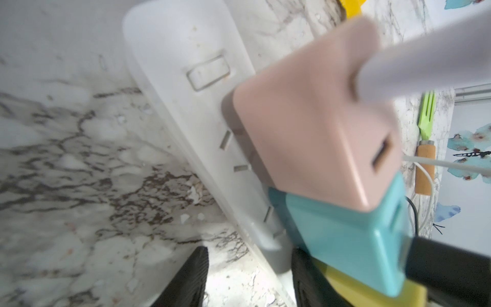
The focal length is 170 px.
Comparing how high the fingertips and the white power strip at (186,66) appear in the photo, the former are lower.
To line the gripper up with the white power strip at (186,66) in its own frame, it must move 8.7 cm up.
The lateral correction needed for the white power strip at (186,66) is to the left.
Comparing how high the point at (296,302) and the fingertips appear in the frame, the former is lower.
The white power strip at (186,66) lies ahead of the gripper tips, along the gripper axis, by 2.3 cm.
